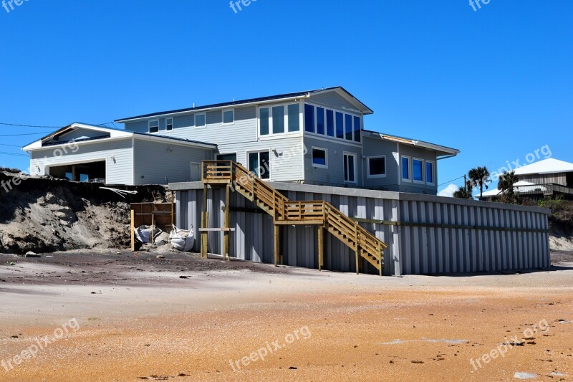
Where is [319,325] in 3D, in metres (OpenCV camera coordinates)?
(0.59, 2.40, 12.78)

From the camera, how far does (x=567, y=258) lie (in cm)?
5422

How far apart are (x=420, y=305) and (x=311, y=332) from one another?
205 inches

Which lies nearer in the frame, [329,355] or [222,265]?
[329,355]

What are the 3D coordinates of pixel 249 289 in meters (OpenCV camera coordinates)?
(-1.09, 2.91, 21.20)

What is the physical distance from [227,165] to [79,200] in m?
8.76

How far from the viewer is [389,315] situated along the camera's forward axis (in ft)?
47.2

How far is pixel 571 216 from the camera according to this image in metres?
66.4

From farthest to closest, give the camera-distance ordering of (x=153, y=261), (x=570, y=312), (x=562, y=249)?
(x=562, y=249), (x=153, y=261), (x=570, y=312)

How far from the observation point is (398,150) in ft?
135

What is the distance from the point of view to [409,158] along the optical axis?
42188mm

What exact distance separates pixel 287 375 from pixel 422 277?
20942mm

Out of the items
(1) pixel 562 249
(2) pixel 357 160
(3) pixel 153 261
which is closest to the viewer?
(3) pixel 153 261

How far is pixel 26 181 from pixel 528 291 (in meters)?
22.4

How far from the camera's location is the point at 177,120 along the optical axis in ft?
143

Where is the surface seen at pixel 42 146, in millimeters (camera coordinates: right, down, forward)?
(-14486, -2638, 42531)

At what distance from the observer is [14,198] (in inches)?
1249

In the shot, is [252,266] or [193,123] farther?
[193,123]

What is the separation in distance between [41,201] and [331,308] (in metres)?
21.0

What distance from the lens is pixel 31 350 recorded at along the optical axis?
979 centimetres

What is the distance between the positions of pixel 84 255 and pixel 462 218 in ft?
56.9

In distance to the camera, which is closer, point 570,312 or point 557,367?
point 557,367

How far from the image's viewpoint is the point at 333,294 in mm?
19594
